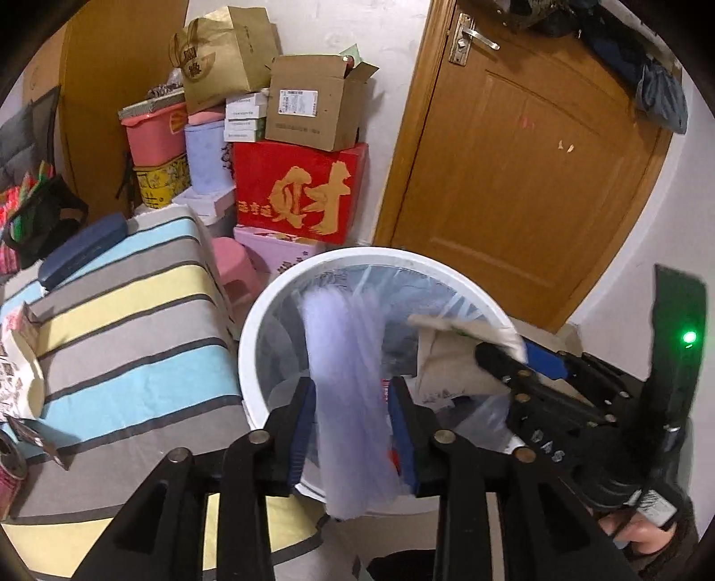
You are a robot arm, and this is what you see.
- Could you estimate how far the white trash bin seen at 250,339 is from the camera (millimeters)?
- Roughly 186 mm from the viewpoint.
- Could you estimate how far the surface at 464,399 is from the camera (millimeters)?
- Roughly 257 mm from the viewpoint.
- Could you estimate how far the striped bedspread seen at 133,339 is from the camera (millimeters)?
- Roughly 170 mm from the viewpoint.
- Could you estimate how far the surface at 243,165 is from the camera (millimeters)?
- Roughly 715 mm from the viewpoint.
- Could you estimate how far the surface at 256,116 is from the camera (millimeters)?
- Roughly 584 mm from the viewpoint.
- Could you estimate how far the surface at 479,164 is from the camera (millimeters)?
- Roughly 670 mm from the viewpoint.
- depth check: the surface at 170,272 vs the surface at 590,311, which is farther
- That's the surface at 590,311.
